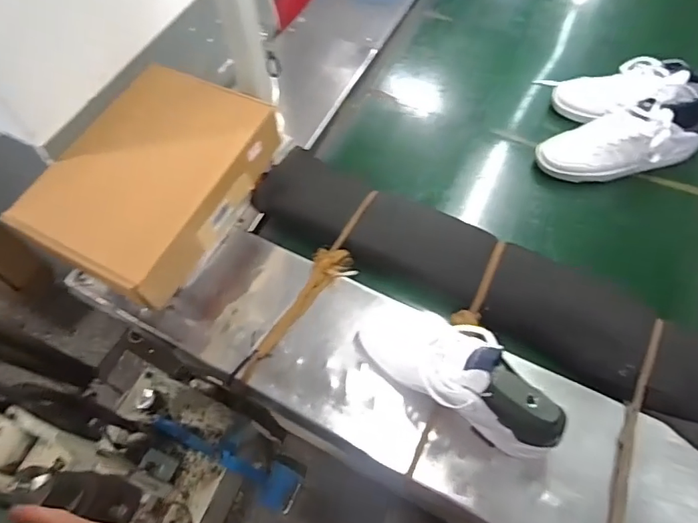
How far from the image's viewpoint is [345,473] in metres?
1.298

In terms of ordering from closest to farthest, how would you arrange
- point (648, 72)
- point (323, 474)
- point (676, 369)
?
1. point (676, 369)
2. point (648, 72)
3. point (323, 474)

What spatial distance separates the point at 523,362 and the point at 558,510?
206mm

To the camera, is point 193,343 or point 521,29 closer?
point 193,343

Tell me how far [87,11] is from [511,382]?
817 mm

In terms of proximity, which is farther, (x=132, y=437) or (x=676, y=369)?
(x=132, y=437)

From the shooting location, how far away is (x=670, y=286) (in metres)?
0.835

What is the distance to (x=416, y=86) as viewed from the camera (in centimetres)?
109.5

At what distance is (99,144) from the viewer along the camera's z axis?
2.324 feet

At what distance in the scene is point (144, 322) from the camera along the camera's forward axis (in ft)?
2.615

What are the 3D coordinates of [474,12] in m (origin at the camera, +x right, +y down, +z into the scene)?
(0.312, -0.630, 1.232)

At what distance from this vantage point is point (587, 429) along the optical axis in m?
0.737

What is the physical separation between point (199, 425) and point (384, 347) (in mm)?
627

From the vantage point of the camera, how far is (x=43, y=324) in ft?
5.044

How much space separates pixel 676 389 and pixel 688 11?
1.160 m

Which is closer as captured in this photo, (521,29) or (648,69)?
(648,69)

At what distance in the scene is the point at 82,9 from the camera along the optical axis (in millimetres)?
689

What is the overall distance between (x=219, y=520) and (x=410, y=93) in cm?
117.3

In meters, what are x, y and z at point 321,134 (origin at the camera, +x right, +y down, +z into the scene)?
(-0.060, -0.272, 1.022)

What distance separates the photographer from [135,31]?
80.2 centimetres

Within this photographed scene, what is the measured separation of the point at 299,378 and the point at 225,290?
0.241m

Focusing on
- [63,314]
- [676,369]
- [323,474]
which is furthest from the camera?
[63,314]

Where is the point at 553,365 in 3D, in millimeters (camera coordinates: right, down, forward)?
(313, 160, 792)
